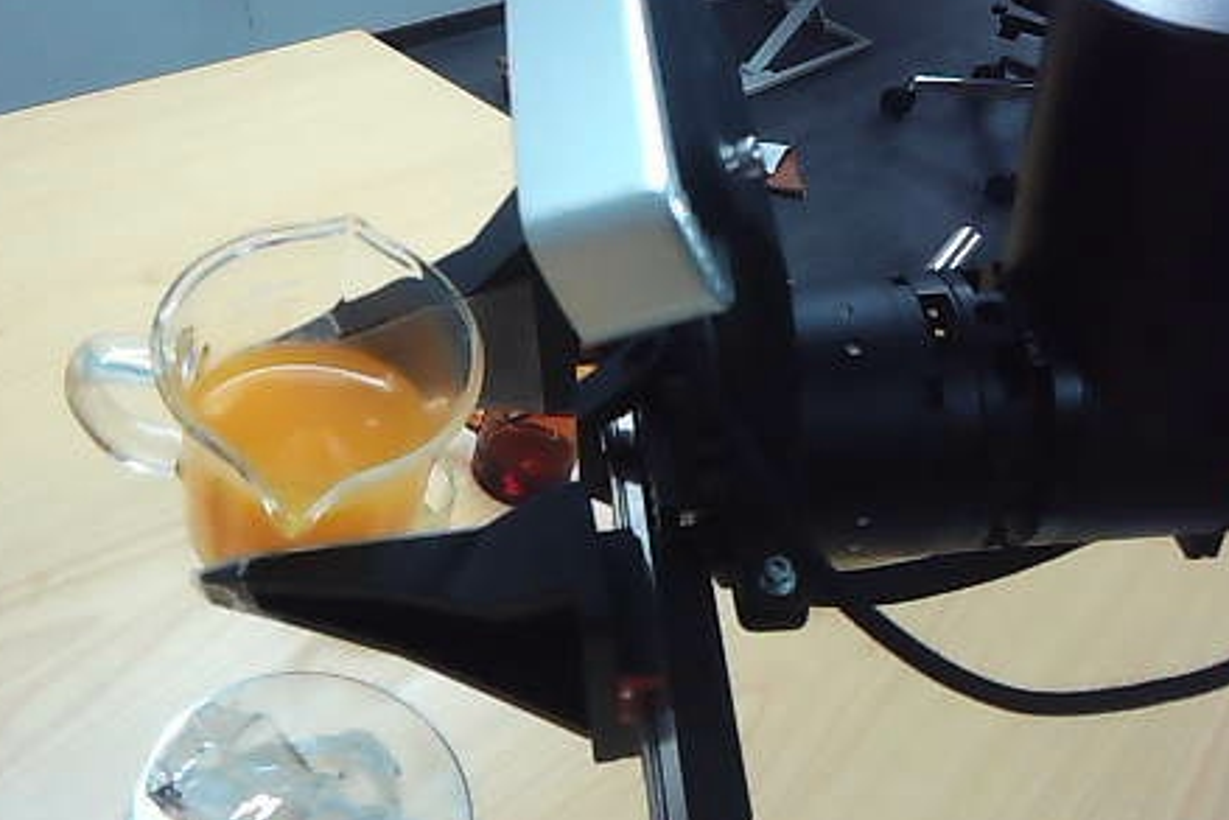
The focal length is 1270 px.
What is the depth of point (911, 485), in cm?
23.6
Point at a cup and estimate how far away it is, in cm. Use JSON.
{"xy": [312, 356], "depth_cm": 24.8}
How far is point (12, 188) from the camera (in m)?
0.750
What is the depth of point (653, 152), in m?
0.167
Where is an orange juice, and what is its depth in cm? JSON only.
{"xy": [312, 415], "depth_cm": 23.9}
